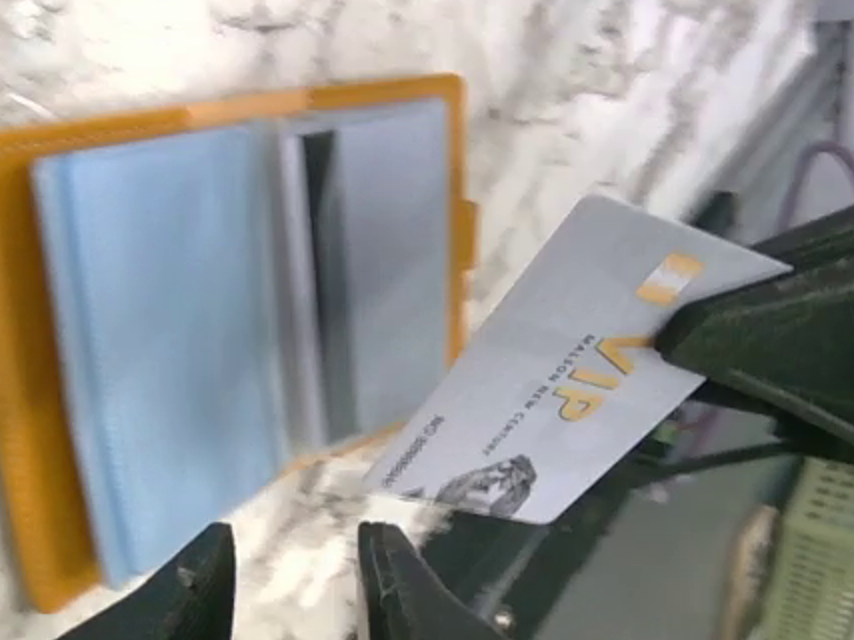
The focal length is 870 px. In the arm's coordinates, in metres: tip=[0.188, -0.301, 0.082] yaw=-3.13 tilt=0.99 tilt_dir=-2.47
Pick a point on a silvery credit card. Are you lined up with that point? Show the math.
Silvery credit card: pixel (557, 391)
Spot straight below the gripper: (100, 466)
Gap right in the picture ≈ 0.062 m
Gap up in the picture ≈ 0.016 m
Picture right, in the arm's axes = (cos(yaw), sin(yaw)) = (cos(-3.13), sin(-3.13)) = (-1.000, -0.012)
Picture up, in the arm's axes = (-sin(yaw), cos(yaw)) = (0.012, -1.000)
Move = gap right * picture right + gap up * picture up = 0.062 * (-1.000, -0.012) + 0.016 * (0.012, -1.000) = (-0.062, -0.017) m
Goal = tip + move = (0.188, -0.301) + (-0.062, -0.017) = (0.126, -0.318) m
Length of the move = sqrt((-0.062)^2 + (-0.017)^2) = 0.064 m
Lined up (within 0.02 m)? 0.064 >= 0.02, so no
